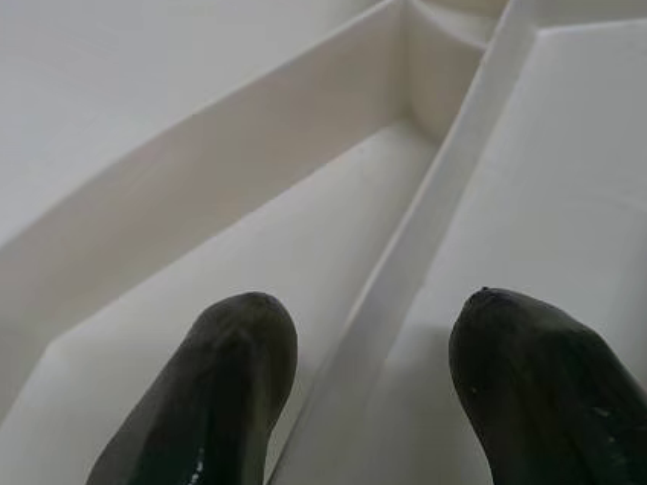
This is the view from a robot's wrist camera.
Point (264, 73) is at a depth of 13 cm.
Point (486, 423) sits 9 cm from the camera.
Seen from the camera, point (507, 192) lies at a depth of 13 cm.
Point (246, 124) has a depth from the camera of 13 cm.
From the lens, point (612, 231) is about 12 cm away.
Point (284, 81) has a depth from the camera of 13 cm.
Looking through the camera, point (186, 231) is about 14 cm away.
